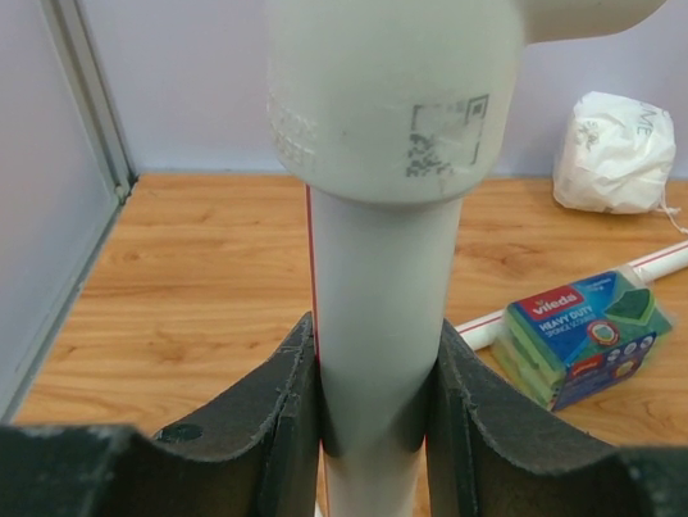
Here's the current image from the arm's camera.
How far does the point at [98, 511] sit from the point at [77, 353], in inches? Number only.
20.4

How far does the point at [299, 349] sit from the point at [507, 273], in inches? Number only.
18.9

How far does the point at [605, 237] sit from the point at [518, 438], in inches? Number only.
23.1

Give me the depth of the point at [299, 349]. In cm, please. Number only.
11.6

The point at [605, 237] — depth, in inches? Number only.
23.4

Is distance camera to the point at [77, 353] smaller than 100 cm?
yes

